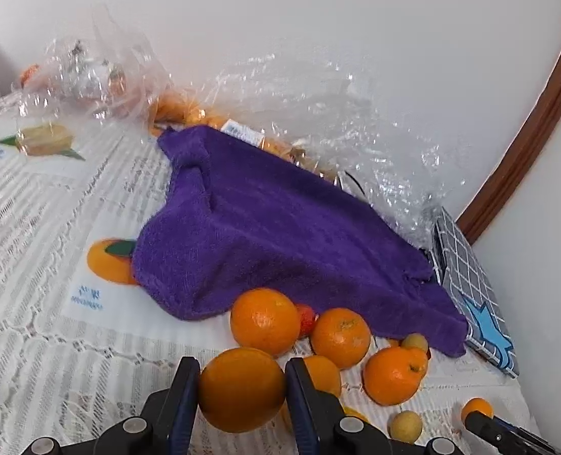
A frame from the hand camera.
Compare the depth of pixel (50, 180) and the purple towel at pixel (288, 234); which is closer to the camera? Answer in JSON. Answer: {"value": "pixel (50, 180)"}
